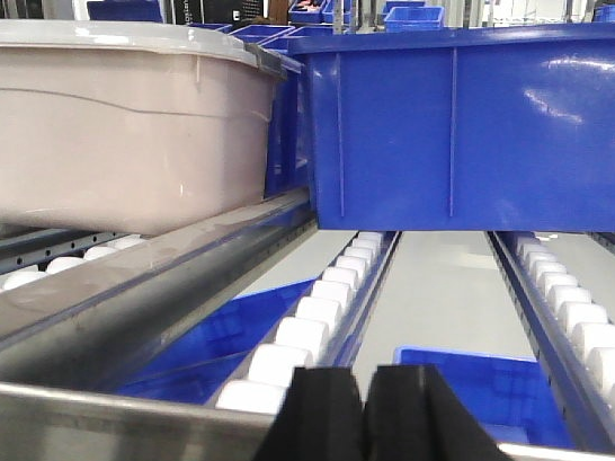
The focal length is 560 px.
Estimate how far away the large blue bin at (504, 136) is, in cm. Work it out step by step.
Actual span ≈ 16.9 cm
Edge pixels: (504, 28), (504, 229)
Apparent span = 229 - 28 = 201 px
Depth = focal length · actual span / apparent span = 560 · 16.9 / 201 = 47.1 cm
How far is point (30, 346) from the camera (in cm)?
19.2
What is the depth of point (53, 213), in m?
0.440
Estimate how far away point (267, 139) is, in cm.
56.0
